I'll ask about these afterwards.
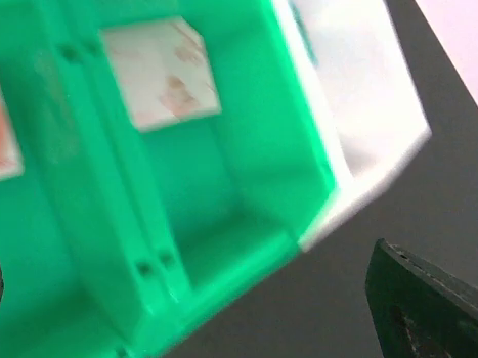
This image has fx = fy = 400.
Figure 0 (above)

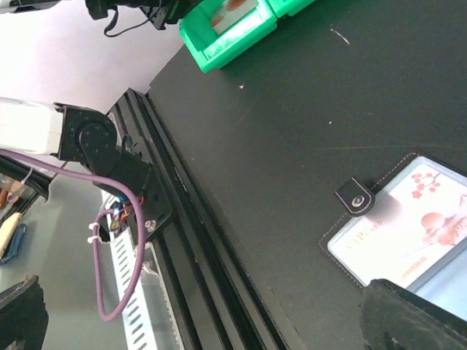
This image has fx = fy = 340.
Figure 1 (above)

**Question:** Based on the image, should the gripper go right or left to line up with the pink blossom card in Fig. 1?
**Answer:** right

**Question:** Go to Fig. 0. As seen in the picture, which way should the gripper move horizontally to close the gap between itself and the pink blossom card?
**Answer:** left

